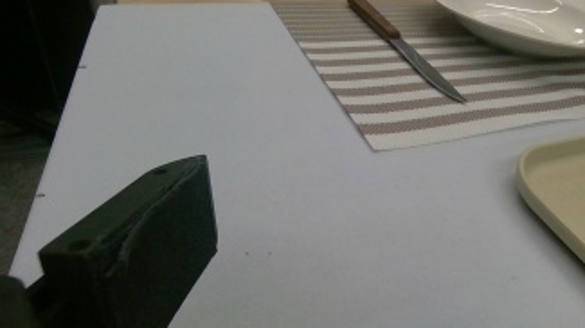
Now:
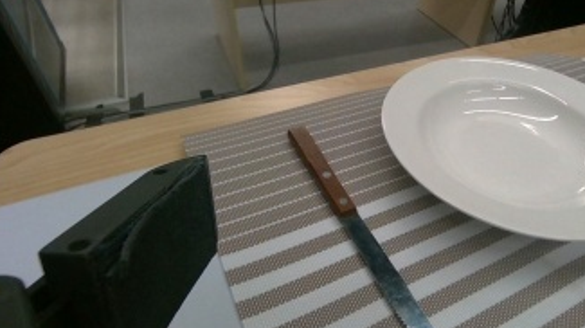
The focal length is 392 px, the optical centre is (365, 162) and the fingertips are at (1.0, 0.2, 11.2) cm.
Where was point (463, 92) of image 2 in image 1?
out of view
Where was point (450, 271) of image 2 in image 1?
[469, 73]
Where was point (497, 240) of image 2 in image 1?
[507, 66]
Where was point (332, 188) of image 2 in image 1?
[382, 21]
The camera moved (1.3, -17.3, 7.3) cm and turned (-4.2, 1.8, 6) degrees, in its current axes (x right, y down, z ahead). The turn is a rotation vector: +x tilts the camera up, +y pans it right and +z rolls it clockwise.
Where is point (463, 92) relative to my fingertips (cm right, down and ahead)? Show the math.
Match in image 1: out of view, so can't triangulate
Depth by eye ≈ 35.7 cm
Right of the camera = (x − centre x) × depth / focal length = (463 − 365) × 35.7 / 392 = 8.9 cm
Down from the camera = (y − centre y) × depth / focal length = (92 − 162) × 35.7 / 392 = -6.4 cm
Offset = (right, down, depth) − fingertips = (8.9, -6.4, 35.7) − (1.0, 0.2, 11.2) = (7.9, -6.6, 24.5) cm
Between the fingers? no
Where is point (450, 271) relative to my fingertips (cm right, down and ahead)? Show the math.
Match in image 1: (469, 73)
Lens distortion: small
Without the rotation = (469, 73) rotated by (4.2, -1.8, -6) degrees = (446, 33)
Parallax in y = 33 − 271 = -238 px
Pixels from centre = 33 − 162 = -129 px
Depth = (focal length × move down − pixels from centre × move ahead) / parallax = (392 × (-17.3) − (-129) × 7.3) / (-238) = (-6781.6 − (-941.7)) / (-238) = -5839.9 / (-238) = 24.5 cm
Right of the camera = (x − centre x) × depth / focal length = (450 − 365) × 24.5 / 392 = 5.3 cm
Down from the camera = (y − centre y) × depth / focal length = (271 − 162) × 24.5 / 392 = 6.8 cm
Offset = (right, down, depth) − fingertips = (5.3, 6.8, 24.5) − (1.0, 0.2, 11.2) = (4.3, 6.6, 13.3) cm
Between the fingers? no
